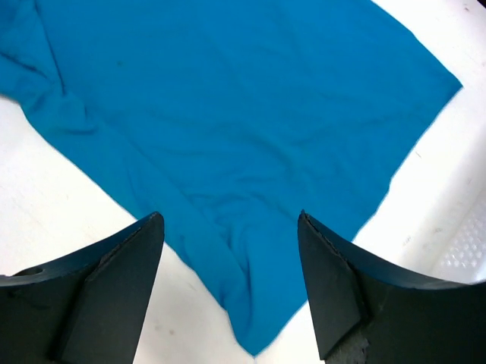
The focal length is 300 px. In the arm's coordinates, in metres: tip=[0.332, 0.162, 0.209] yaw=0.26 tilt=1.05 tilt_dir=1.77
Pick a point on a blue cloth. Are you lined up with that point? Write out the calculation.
Blue cloth: at (228, 117)
Where the gripper would land, going straight down: (218, 226)
Offset right in the picture ≈ 0.008 m
Offset up in the picture ≈ 0.128 m
Picture right, in the arm's axes = (cos(yaw), sin(yaw)) = (cos(0.26), sin(0.26)) = (0.966, 0.257)
Picture up, in the arm's axes = (-sin(yaw), cos(yaw)) = (-0.257, 0.966)
Move = offset right * picture right + offset up * picture up = 0.008 * (0.966, 0.257) + 0.128 * (-0.257, 0.966) = (-0.025, 0.126) m
Goal = tip + move = (0.332, 0.162) + (-0.025, 0.126) = (0.307, 0.288) m
Distance to move = sqrt((-0.025)^2 + 0.126^2) = 0.128 m
Lined up (within 0.02 m)? 0.128 >= 0.02, so no
